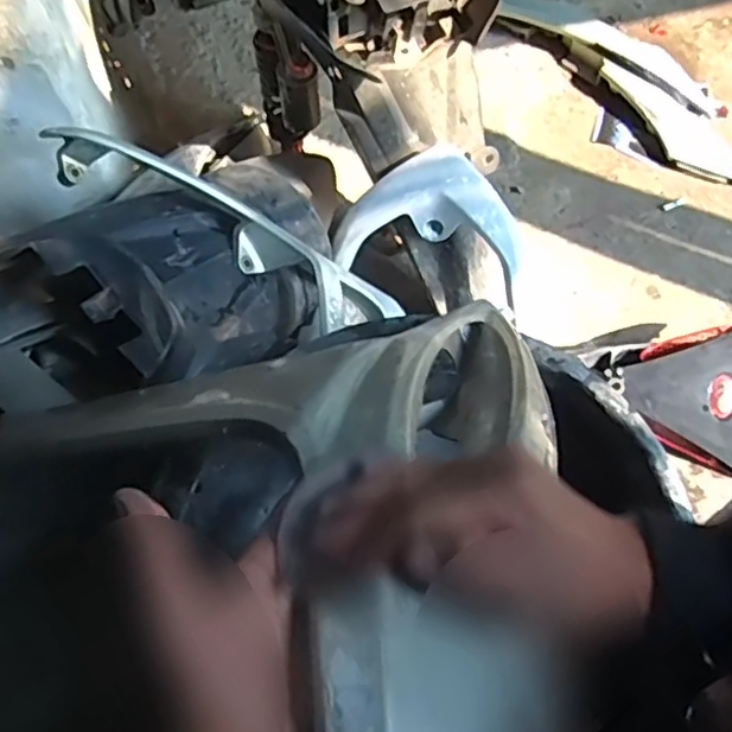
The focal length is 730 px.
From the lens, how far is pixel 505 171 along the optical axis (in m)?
1.14

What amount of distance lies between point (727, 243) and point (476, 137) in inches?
18.41

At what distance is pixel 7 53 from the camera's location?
2.555 ft

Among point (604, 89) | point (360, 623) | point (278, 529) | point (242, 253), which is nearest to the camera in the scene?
point (360, 623)

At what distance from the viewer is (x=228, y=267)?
81.7 centimetres

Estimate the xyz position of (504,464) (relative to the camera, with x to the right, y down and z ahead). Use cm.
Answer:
(6.2, 4.3, 32.6)

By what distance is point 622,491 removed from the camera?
68.8cm

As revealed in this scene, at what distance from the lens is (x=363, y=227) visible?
85.3 centimetres

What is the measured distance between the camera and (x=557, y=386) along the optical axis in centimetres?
71.2

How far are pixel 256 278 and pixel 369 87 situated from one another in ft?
0.81

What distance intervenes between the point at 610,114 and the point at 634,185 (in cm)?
13.7

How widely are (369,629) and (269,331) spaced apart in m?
0.56

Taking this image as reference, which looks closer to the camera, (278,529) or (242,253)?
(278,529)

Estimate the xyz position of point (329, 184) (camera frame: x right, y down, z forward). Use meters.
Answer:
(-0.050, -0.249, 0.993)

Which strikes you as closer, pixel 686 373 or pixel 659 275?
pixel 686 373

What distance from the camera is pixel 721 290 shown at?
103.3cm

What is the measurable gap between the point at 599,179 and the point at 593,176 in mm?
11

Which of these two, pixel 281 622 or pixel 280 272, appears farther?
pixel 280 272

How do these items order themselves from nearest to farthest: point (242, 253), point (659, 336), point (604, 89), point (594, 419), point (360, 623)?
point (360, 623), point (594, 419), point (242, 253), point (659, 336), point (604, 89)

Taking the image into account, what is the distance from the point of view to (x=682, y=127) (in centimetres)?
114.4

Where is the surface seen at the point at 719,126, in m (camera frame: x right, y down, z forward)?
(0.580, -0.393, 1.148)

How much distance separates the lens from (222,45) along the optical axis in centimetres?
127.9

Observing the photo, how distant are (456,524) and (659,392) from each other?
0.64 metres
